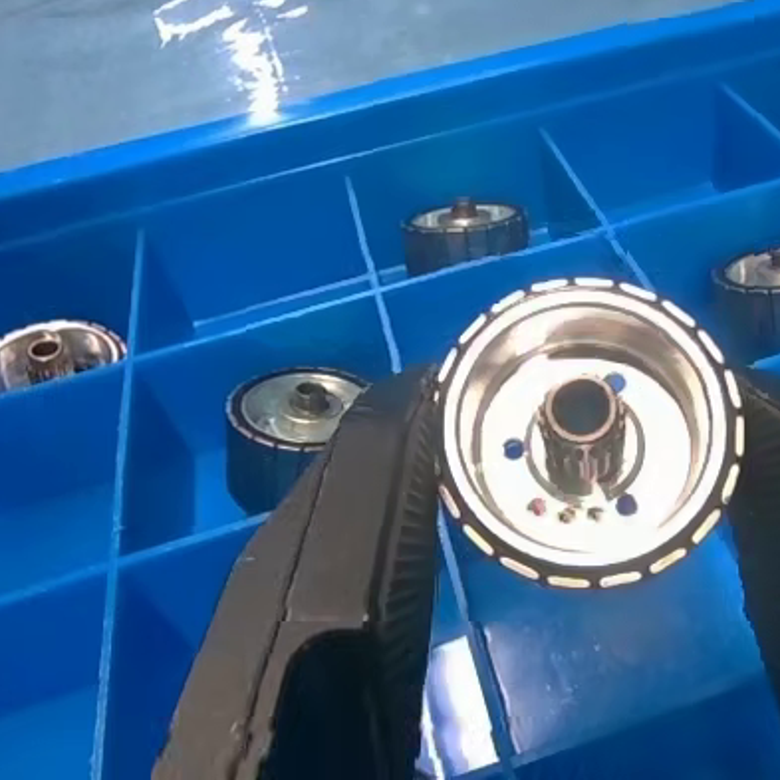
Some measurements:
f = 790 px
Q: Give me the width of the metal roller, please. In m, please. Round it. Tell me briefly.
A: Around 0.03m, I'd say.
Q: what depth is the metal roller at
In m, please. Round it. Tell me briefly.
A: 0.09m, roughly.
